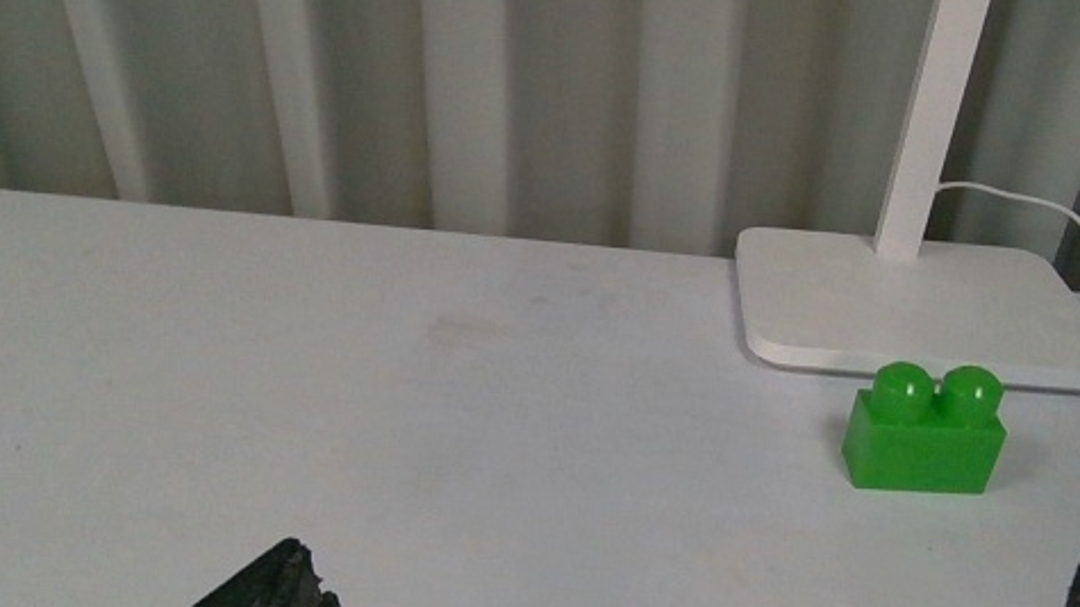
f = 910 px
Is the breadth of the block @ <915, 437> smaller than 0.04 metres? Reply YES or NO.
NO.
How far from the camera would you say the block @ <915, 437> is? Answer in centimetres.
~43.5 centimetres.
